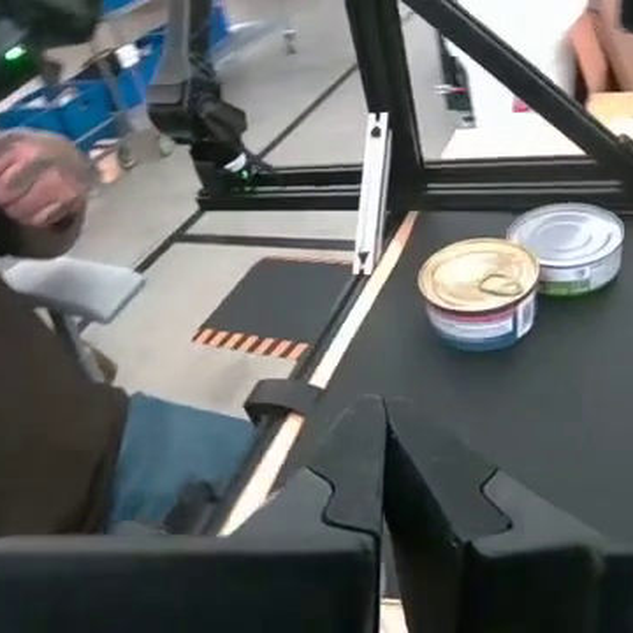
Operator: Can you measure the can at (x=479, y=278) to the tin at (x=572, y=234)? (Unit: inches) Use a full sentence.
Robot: The real-world distance between the can at (x=479, y=278) and the tin at (x=572, y=234) is approximately 3.5 inches.
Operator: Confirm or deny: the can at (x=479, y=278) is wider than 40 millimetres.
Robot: Yes
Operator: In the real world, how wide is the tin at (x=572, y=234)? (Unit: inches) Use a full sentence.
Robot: The true width of the tin at (x=572, y=234) is 2.5 inches.
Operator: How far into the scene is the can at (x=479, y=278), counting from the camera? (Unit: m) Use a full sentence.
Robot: The can at (x=479, y=278) sits 0.410 metres from the camera.
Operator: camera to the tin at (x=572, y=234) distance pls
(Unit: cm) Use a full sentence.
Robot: From the lens, the tin at (x=572, y=234) is about 43.4 centimetres away.
